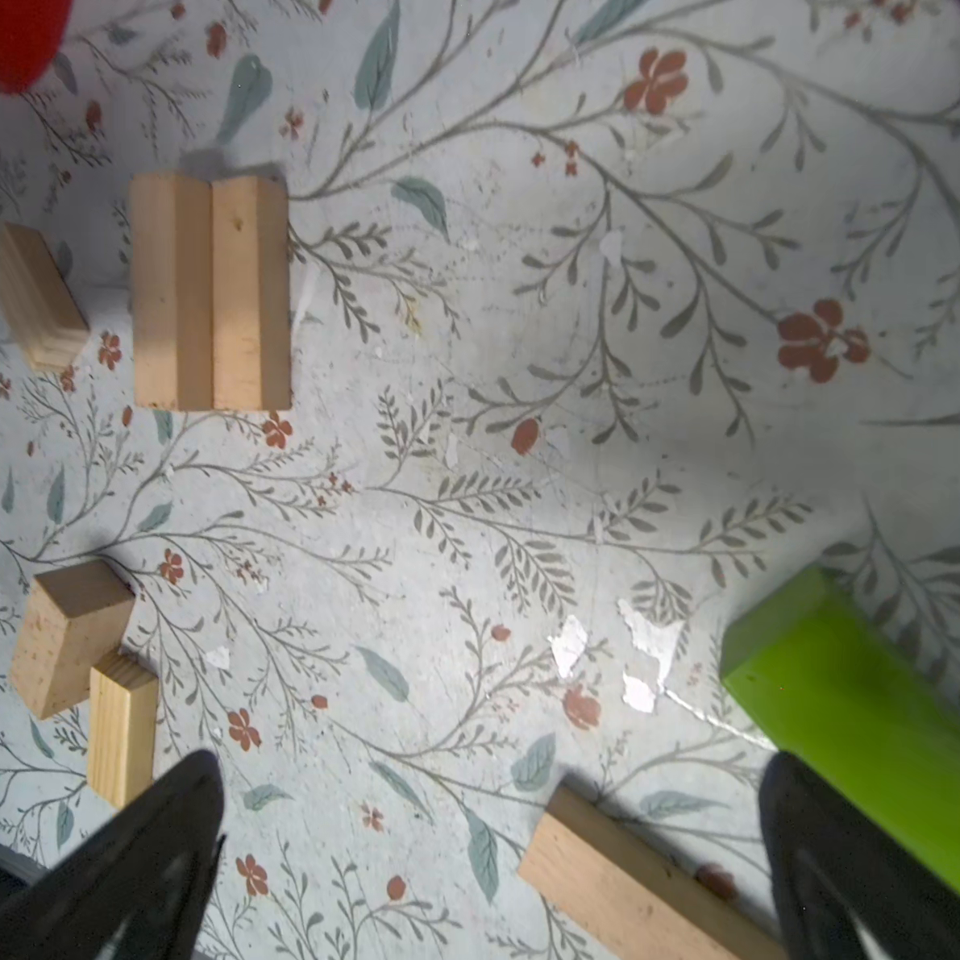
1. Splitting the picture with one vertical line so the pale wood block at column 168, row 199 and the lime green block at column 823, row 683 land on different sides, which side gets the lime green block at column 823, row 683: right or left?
right
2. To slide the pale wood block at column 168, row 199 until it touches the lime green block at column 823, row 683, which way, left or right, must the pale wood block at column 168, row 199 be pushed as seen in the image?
right
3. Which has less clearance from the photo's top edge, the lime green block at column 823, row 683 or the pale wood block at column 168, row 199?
the pale wood block
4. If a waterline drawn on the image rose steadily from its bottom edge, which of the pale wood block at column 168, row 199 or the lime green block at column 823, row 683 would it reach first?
the lime green block
